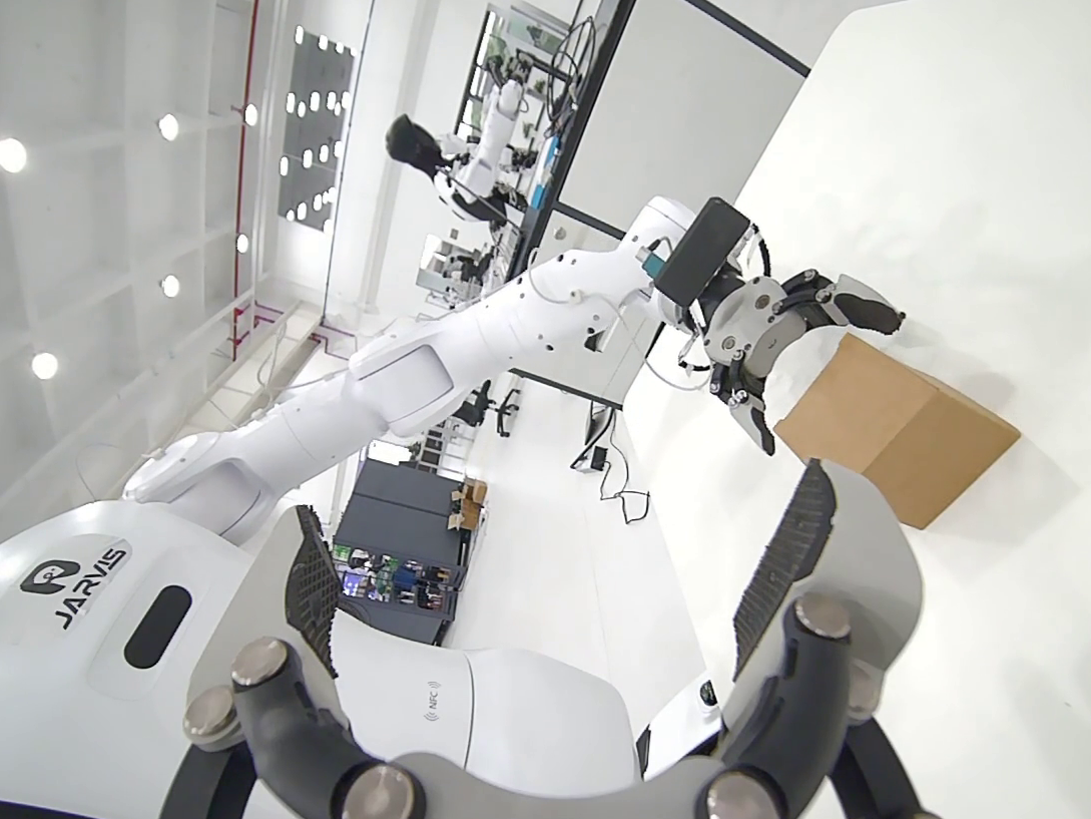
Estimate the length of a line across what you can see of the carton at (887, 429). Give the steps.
Physical size ≈ 11.6 cm
Edges: (811, 382), (973, 482)
Apparent size = sqrt((973 - 811)^2 + (482 - 382)^2) = 190 px
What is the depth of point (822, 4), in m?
1.665
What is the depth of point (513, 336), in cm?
48.4
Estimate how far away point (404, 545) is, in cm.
440.9
